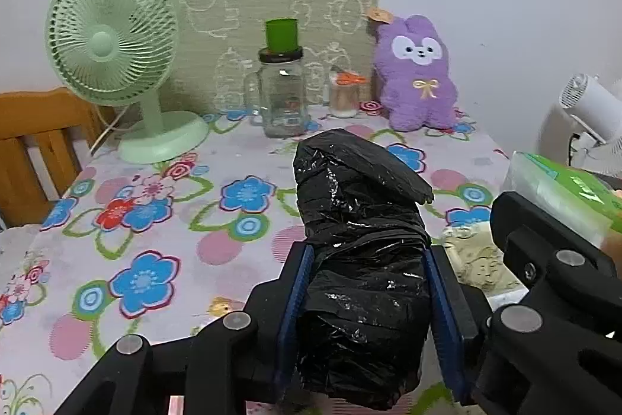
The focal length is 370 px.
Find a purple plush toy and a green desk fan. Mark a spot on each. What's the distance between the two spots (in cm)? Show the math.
Purple plush toy: pixel (418, 93), depth: about 59.6 cm
Green desk fan: pixel (112, 34), depth: about 36.8 cm
Difference in the image plane: about 41.8 cm
Depth difference = 59.6 - 36.8 = 22.8 cm
Total distance = sqrt(difference in the image plane^2 + depth difference^2) = sqrt(41.8^2 + 22.8^2) = 47.6 cm
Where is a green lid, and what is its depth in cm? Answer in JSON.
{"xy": [279, 31], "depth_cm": 51.8}
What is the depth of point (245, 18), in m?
0.613
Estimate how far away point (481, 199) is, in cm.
45.1
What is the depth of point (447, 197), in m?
0.455
